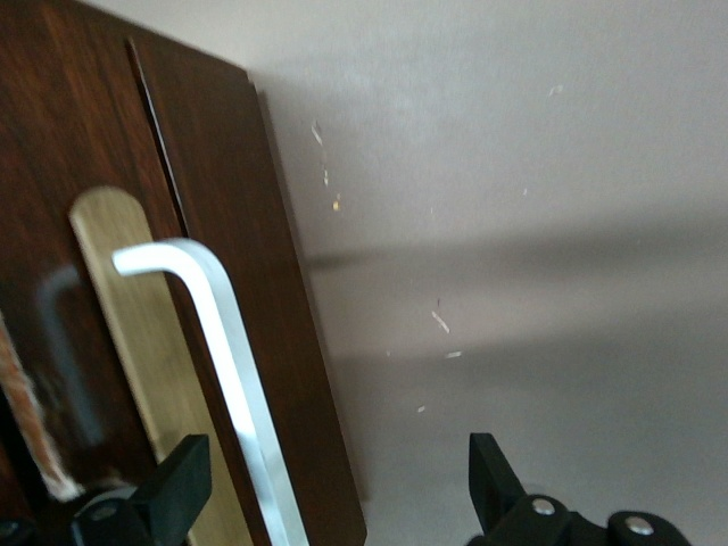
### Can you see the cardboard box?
no

### Locate the handle and estimate the distance from the camera (centimetres).
(229,342), 14.4 centimeters

